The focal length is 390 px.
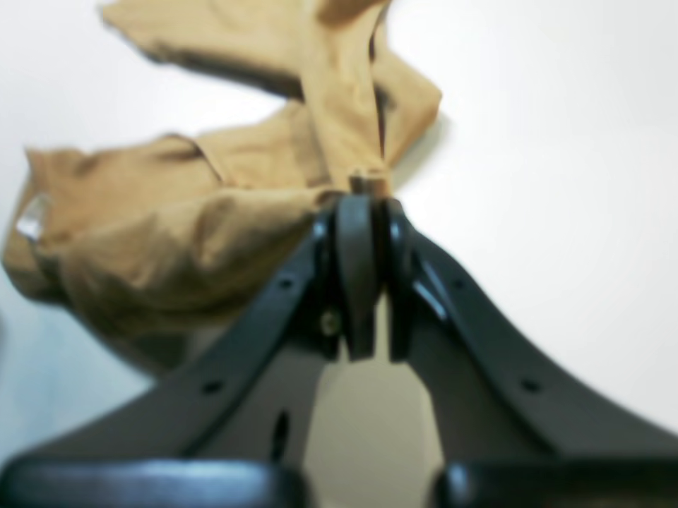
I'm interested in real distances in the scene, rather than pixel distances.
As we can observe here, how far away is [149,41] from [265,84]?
12.1cm

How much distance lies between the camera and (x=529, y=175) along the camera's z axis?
27.0cm

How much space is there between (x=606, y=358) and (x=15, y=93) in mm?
514

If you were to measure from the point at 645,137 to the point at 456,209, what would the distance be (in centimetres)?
16.1

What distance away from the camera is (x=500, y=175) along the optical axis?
0.273 meters

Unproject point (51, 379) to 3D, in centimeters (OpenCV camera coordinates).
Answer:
(-17.2, 7.6, 24.9)

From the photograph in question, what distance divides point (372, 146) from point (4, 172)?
0.296m

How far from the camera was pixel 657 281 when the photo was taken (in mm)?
226

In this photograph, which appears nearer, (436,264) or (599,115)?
(436,264)

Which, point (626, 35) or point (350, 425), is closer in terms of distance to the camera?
point (350, 425)

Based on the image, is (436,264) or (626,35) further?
(626,35)

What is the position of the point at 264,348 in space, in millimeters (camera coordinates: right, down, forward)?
(-13, 16, 68)

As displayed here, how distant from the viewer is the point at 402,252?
92 mm

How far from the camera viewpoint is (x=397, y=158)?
0.269 metres

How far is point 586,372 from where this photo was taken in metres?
0.210

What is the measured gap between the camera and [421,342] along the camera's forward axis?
0.088 m

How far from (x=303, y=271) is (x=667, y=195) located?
0.955ft

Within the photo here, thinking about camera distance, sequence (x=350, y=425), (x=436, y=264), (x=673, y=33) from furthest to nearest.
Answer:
(x=673, y=33) > (x=350, y=425) > (x=436, y=264)

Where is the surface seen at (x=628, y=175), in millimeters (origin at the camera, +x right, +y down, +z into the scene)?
(210, -57, 260)

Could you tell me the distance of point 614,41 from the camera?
0.318 metres

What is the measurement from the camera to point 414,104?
0.841ft

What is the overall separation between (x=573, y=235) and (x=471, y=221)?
0.068 metres

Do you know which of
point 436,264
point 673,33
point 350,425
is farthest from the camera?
point 673,33
